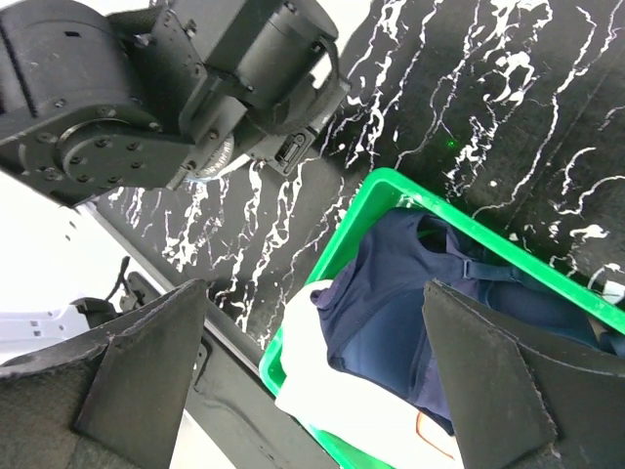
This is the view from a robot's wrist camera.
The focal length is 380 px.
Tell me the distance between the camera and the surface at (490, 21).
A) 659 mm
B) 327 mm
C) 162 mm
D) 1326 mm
B) 327 mm
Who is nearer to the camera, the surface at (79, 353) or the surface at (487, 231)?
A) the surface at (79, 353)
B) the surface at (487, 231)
A) the surface at (79, 353)
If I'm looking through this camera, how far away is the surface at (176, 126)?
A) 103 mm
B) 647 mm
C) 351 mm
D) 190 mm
D) 190 mm
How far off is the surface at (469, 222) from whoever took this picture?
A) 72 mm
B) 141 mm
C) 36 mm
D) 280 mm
D) 280 mm
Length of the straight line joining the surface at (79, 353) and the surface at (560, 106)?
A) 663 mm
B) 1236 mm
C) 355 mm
C) 355 mm
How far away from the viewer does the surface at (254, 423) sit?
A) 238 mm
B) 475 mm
B) 475 mm
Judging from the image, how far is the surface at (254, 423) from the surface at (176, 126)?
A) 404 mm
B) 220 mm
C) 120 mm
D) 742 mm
A) 404 mm
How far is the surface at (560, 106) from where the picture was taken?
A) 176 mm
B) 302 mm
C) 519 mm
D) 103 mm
B) 302 mm
